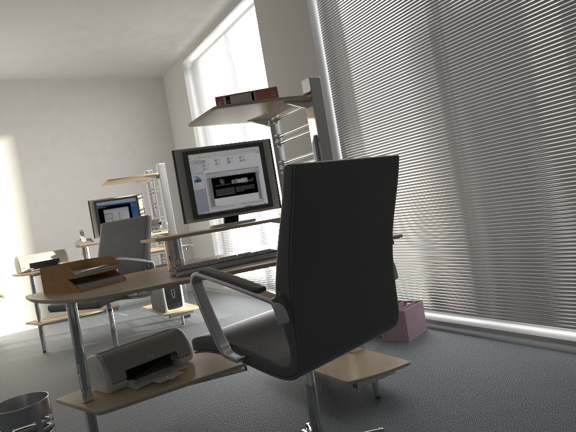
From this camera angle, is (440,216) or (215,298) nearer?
(440,216)

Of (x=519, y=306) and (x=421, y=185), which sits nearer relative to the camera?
(x=519, y=306)

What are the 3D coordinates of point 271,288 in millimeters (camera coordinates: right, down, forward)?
(-169, 763, 5266)

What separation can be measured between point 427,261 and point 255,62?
2675mm

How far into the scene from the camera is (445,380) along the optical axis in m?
2.36

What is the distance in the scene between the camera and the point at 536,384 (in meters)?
2.16

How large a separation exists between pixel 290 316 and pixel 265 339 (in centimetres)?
29

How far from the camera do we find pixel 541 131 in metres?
2.49

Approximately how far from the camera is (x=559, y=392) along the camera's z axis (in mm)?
2045

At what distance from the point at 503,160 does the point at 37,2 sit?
393 centimetres

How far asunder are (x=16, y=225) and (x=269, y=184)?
4.56 meters

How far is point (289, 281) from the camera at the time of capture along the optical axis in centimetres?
135

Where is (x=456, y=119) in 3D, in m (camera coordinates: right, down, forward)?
(0.99, -0.56, 2.92)

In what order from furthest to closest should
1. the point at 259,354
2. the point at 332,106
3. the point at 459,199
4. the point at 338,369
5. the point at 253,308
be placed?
the point at 253,308, the point at 332,106, the point at 459,199, the point at 338,369, the point at 259,354

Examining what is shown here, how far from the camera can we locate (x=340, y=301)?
1485 mm

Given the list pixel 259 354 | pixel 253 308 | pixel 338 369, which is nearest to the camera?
pixel 259 354

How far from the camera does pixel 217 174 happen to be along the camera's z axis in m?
2.55

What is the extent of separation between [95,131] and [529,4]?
544cm

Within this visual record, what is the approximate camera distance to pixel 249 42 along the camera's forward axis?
4912mm

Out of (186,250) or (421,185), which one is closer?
(421,185)

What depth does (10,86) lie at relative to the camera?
6.01 meters

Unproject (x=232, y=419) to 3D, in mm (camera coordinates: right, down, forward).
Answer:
(-261, 948, 2326)

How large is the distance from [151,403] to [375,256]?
1.75 meters
